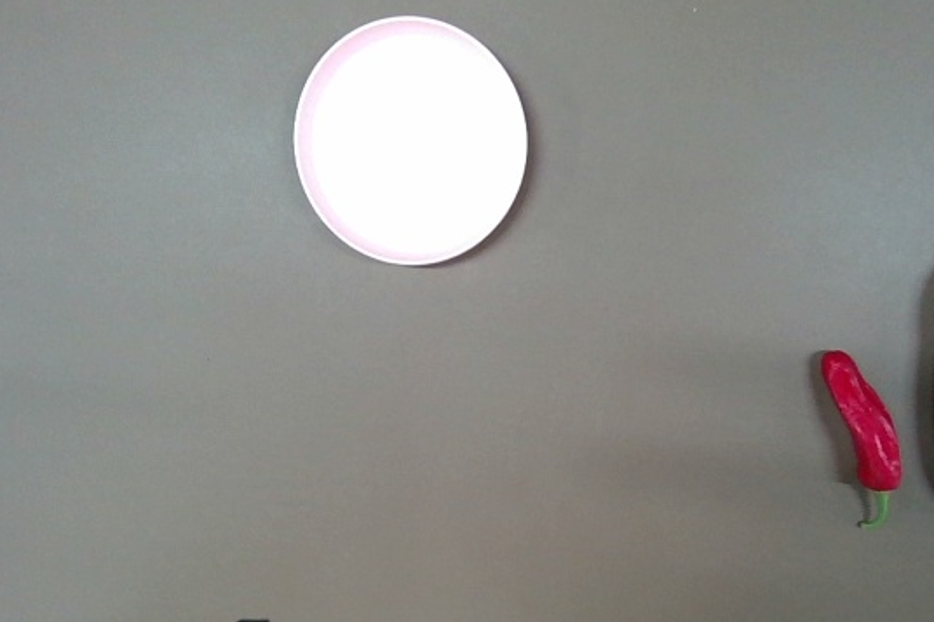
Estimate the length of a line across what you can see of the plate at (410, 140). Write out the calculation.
Physical size ≈ 19.7 cm
Edges: (295, 140), (527, 140)
Apparent size = 527 − 295 = 232 px
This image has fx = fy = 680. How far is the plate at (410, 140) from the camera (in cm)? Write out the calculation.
Distance from the camera = focal length × physical size / apparent size = 680 × 19.7 / 232 = 57.7 cm
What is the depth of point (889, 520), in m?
0.646
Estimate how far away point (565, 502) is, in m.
0.658
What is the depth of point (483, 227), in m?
0.583
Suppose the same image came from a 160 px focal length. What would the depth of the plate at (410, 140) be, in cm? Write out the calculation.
Distance from the camera = focal length × physical size / apparent size = 160 × 19.7 / 232 = 13.6 cm
